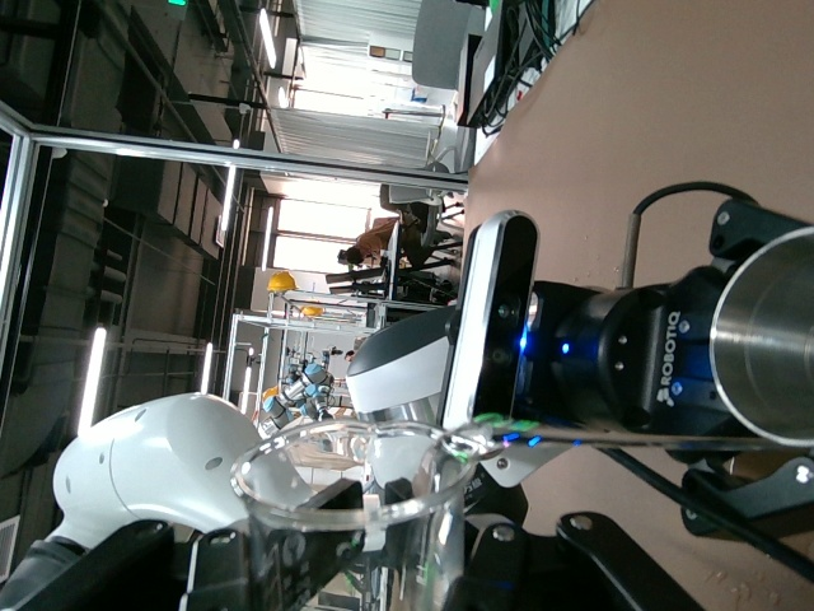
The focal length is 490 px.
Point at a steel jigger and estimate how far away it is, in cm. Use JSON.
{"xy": [763, 344], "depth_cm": 14.0}
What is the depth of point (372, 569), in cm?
11.0
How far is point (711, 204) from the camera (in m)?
0.416
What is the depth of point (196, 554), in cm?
10.3
